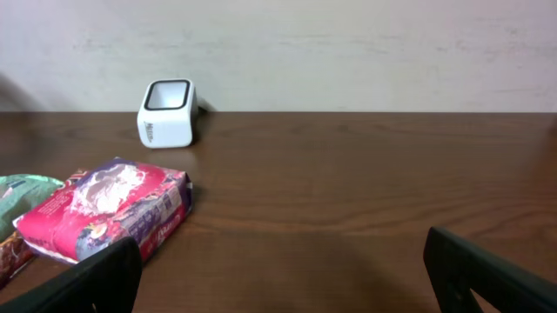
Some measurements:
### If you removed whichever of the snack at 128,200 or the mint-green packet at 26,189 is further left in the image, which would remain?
the snack

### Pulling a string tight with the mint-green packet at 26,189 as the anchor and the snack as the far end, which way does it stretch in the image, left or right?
right

